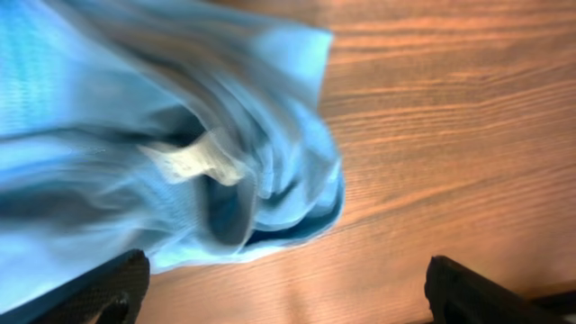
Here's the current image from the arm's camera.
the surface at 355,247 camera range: 27cm
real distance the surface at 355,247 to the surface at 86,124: 22cm
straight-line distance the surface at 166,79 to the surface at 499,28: 20cm
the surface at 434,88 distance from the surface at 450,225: 14cm
